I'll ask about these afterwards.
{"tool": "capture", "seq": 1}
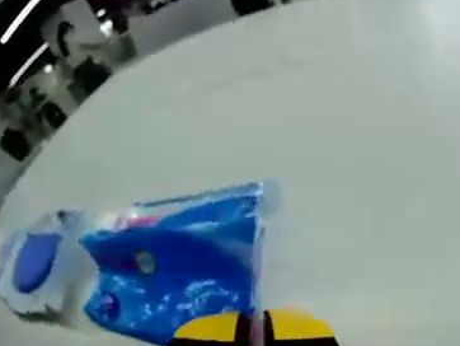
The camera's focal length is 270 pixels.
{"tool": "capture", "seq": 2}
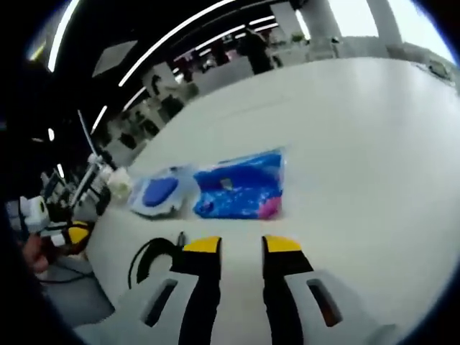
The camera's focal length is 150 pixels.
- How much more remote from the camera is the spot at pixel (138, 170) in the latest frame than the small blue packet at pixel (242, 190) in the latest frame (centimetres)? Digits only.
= 29.6
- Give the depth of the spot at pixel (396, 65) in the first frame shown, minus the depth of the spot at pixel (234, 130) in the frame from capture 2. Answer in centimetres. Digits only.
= -12.1
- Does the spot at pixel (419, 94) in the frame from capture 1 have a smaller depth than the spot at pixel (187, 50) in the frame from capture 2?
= Yep
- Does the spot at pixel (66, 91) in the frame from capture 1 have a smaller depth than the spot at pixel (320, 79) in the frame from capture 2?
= Nope
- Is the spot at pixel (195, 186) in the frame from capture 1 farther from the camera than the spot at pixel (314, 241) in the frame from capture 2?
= Yep
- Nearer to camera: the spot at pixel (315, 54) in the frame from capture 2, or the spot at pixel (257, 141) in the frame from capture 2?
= spot at pixel (257, 141) in the frame from capture 2
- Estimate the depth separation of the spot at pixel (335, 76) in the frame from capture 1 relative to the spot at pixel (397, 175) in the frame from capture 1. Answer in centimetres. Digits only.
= 11.8
